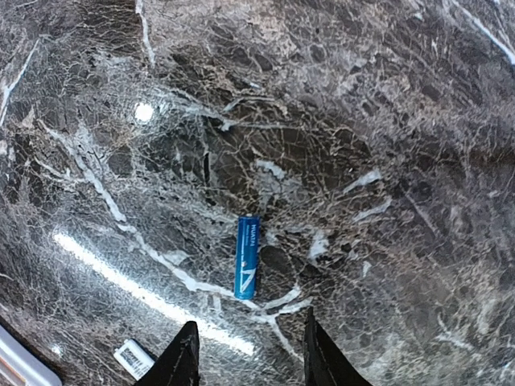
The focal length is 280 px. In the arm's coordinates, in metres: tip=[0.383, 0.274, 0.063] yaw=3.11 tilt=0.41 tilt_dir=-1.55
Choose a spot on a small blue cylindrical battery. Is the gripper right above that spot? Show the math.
Small blue cylindrical battery: pixel (247, 243)
Where the gripper would land: (252, 294)
Offset right in the image ≈ -0.003 m
Offset up in the image ≈ 0.027 m
Image right, in the arm's axes = (cos(yaw), sin(yaw)) = (cos(3.11), sin(3.11)) = (-1.000, 0.032)
Image up, in the arm's axes = (-sin(yaw), cos(yaw)) = (-0.032, -1.000)
Move = offset right × image right + offset up × image up = -0.003 × (-1.000, 0.032) + 0.027 × (-0.032, -1.000) = (0.002, -0.027) m
New position = tip + move = (0.383, 0.274) + (0.002, -0.027) = (0.385, 0.247) m
Length of the move = √(0.002² + (-0.027)²) = 0.027 m
Lined up (within 0.02 m)? 0.027 ≥ 0.02, so no
